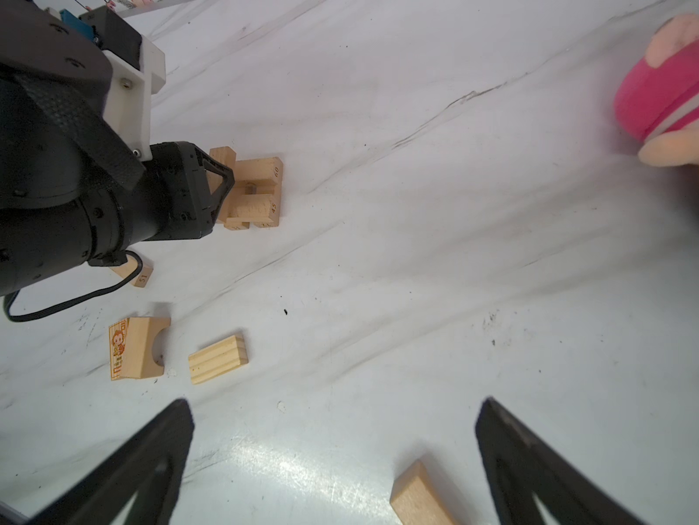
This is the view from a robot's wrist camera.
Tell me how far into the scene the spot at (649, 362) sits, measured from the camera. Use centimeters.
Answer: 23 cm, roughly.
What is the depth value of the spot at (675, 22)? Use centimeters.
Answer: Estimated at 20 cm.
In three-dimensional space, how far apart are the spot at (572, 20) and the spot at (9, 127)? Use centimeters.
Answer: Best guess: 43 cm.
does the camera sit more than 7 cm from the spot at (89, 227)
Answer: yes
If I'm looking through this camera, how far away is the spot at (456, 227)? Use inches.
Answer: That's 11 in.
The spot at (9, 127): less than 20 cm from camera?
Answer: yes
